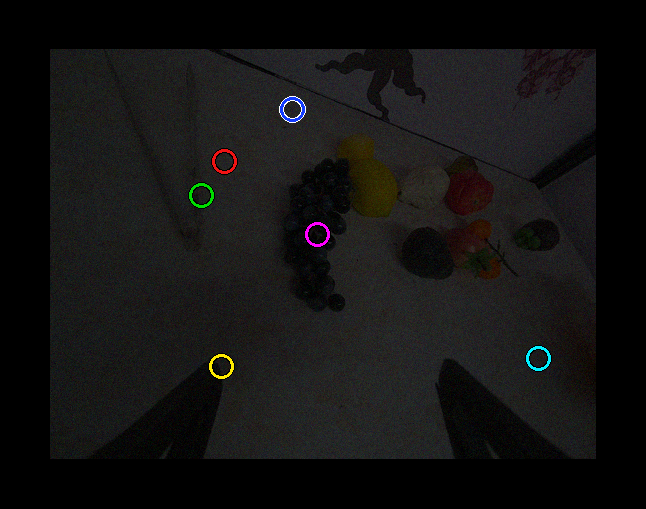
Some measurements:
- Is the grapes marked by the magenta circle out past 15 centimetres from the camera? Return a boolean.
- True
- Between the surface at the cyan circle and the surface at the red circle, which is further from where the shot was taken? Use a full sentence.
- Out of the surface at the red circle and the surface at the cyan circle, the one further from the camera is the surface at the cyan circle.
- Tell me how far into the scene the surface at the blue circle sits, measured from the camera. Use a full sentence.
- Along the camera's viewing axis, the surface at the blue circle is 38.0 centimetres out.
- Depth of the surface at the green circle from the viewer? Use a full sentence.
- Along the camera's viewing axis, the surface at the green circle is 25.4 centimetres out.
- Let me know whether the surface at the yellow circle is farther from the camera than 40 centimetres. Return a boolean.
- False
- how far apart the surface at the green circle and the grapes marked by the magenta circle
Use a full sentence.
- In the real scene, the surface at the green circle and the grapes marked by the magenta circle are separated by 13.5 centimetres, point to point.
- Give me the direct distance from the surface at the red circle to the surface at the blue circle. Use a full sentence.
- Going straight from the surface at the red circle to the surface at the blue circle covers 17.0 centimetres.
